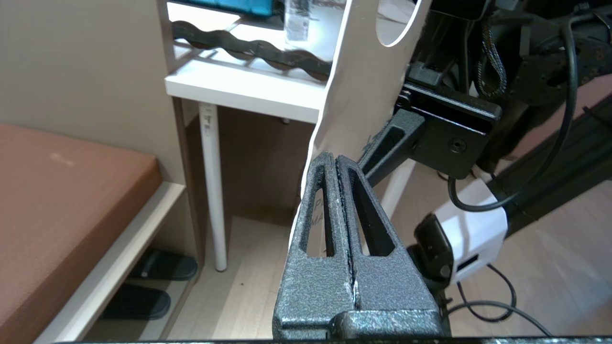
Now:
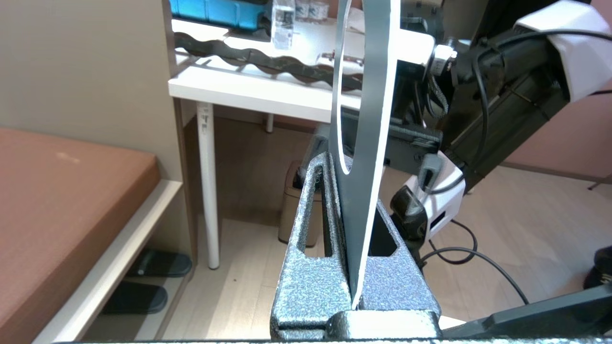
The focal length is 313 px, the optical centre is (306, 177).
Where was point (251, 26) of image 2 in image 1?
[264, 12]
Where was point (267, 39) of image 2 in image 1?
[281, 27]
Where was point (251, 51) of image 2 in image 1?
[259, 44]
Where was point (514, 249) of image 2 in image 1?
[546, 261]
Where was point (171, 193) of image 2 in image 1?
[173, 196]
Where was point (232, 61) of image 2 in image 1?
[239, 55]
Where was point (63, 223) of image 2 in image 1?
[48, 237]
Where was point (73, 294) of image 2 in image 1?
[57, 315]
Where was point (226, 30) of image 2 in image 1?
[238, 17]
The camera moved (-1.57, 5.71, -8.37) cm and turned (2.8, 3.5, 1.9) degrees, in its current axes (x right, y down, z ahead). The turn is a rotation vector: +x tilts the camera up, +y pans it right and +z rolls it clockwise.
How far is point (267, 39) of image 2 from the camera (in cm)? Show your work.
Match in image 1: (281, 27)
Lens distortion: small
Without the rotation = (281, 27) rotated by (-2.8, -3.5, -1.9) degrees = (258, 46)
Shift in x = 258 - 267 = -9 px, too small to triangulate
Depth by eye ≈ 99.2 cm
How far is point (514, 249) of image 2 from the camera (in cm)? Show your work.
Match in image 1: (546, 261)
Lens distortion: small
Without the rotation = (546, 261) rotated by (-2.8, -3.5, -1.9) degrees = (523, 266)
Shift in y = 266 - 249 = 17 px
Pixels from centre = 266 - 177 = 89 px
Depth = (focal length × move down - pixels from centre × move ahead) / shift = (313 × 5.71 - 89 × (-8.37)) / 17 = (1787.23 - (-744.93)) / 17 = 2532.16 / 17 = 149.0 cm
